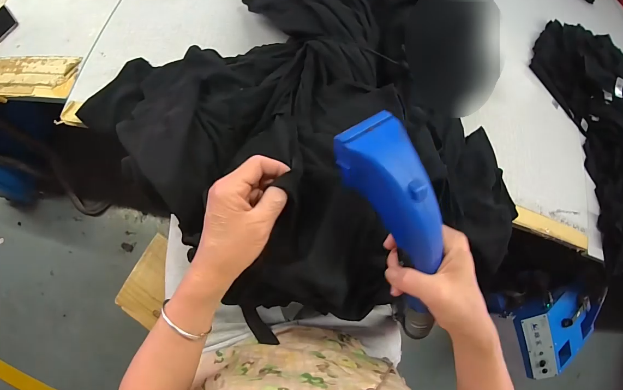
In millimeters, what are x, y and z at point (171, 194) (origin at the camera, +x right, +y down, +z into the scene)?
(-166, -2, 376)

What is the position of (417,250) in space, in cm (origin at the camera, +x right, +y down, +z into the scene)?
(8.9, 4.3, 26.4)

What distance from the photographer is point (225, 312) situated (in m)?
0.486

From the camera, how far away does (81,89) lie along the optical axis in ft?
1.667

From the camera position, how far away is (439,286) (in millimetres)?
264

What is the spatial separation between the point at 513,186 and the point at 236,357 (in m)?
0.607

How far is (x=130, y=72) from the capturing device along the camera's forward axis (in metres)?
0.502

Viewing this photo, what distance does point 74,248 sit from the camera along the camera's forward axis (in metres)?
1.133

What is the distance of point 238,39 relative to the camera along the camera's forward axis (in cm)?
58.3

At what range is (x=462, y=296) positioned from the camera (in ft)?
0.869

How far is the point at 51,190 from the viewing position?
3.663 ft

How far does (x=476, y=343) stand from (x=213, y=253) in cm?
26.1

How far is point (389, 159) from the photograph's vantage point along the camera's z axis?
0.250 meters

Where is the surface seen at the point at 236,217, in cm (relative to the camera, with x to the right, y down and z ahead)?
(-6.4, 1.9, 28.3)

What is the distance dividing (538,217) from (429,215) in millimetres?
533

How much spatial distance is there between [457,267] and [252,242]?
0.603 ft
